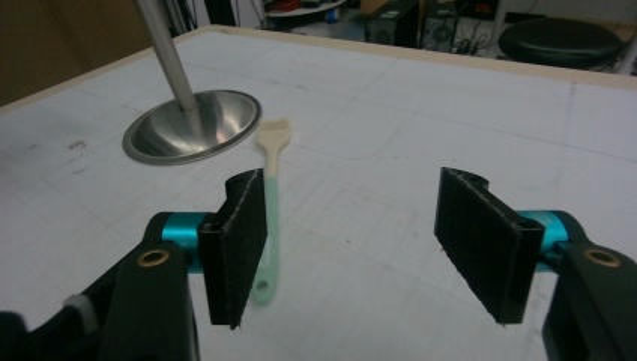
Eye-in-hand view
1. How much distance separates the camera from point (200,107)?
Around 34.8 cm
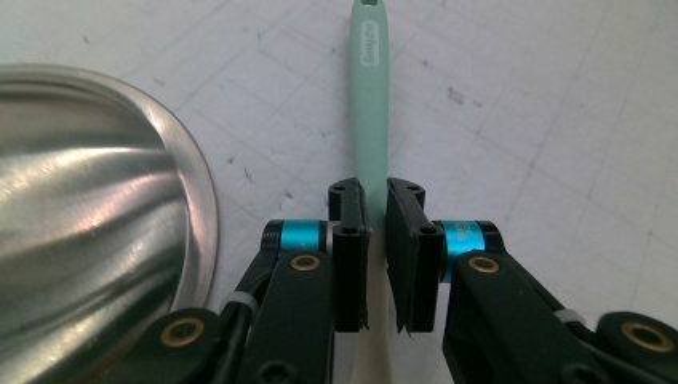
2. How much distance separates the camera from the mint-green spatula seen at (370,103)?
Around 12.7 cm
